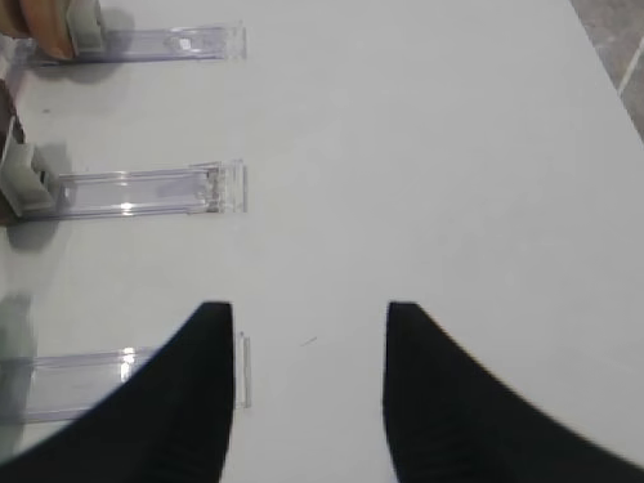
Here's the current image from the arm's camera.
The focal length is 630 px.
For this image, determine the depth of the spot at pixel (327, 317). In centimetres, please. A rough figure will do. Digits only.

34

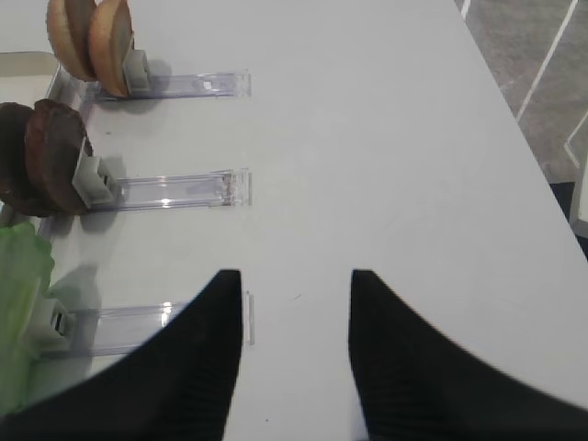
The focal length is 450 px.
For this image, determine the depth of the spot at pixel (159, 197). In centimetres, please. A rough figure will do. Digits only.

38

